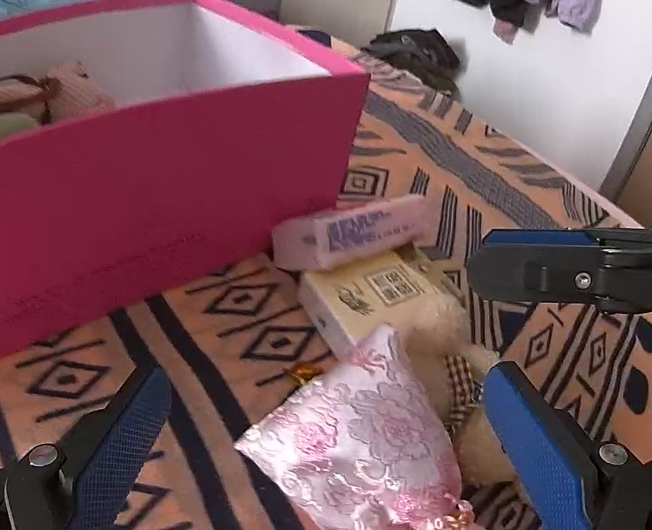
What's the camera depth reading for the pink satin pouch at pixel (367, 447), in cm?
13.3 centimetres
I want to know how far the pink box at pixel (106, 206) is from the camera. Give it in cm.
15.6 centimetres
Pick the nearer of pixel (51, 226) and pixel (565, 321).
Pixel (51, 226)
Determine the distance from pixel (316, 471) to the patterned blanket at pixel (202, 523). Give it in cm.
5.2 centimetres
